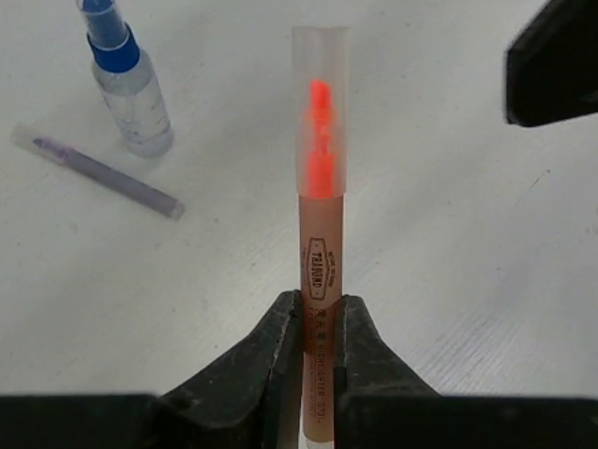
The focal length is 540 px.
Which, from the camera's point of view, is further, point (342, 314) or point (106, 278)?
point (106, 278)

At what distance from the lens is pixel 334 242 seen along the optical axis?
0.432 feet

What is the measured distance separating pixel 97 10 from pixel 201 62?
5.79 inches

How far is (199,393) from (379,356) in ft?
0.110

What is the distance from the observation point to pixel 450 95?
408 millimetres

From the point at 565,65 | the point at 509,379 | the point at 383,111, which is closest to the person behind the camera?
the point at 565,65

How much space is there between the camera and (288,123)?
0.390 m

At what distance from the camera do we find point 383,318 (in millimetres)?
348

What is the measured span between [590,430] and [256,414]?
4.6 cm

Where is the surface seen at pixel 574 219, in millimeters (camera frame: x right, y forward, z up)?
(203, 380, 4)

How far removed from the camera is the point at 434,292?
356 mm

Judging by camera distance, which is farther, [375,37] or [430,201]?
[375,37]

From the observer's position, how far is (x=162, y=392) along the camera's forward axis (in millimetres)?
325

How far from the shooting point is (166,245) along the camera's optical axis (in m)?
0.354

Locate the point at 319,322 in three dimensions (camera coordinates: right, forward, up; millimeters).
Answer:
(5, 133, -24)

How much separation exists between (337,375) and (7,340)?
30.2cm

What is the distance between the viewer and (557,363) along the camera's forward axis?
13.54 inches
